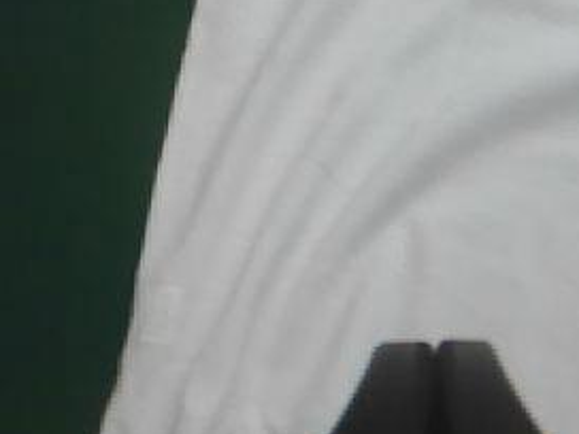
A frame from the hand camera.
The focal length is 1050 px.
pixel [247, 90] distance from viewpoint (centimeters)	42.1
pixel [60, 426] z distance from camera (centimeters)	39.5
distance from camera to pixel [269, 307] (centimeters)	38.5
